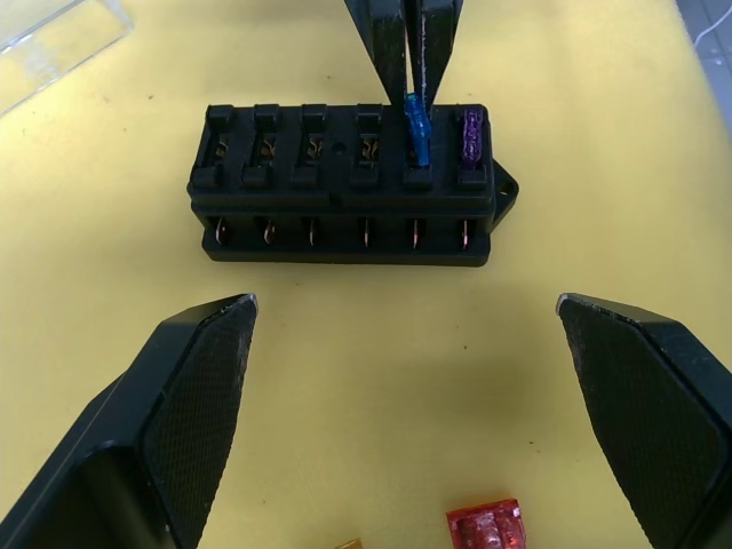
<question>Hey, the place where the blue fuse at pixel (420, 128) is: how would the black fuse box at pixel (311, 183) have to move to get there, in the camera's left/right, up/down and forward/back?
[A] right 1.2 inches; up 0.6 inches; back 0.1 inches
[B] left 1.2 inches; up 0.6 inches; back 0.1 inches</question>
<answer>[A] right 1.2 inches; up 0.6 inches; back 0.1 inches</answer>
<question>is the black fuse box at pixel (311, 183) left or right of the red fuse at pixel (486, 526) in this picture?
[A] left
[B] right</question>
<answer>[A] left</answer>
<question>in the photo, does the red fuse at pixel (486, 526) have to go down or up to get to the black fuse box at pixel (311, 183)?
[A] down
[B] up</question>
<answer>[B] up</answer>
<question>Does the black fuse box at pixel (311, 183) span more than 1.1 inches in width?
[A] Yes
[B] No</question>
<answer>[A] Yes</answer>
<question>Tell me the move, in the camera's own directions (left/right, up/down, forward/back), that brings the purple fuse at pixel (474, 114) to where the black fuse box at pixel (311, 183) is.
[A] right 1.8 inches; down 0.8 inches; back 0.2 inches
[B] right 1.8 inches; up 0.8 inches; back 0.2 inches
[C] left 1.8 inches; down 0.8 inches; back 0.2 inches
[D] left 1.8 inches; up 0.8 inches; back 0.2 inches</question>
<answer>[C] left 1.8 inches; down 0.8 inches; back 0.2 inches</answer>
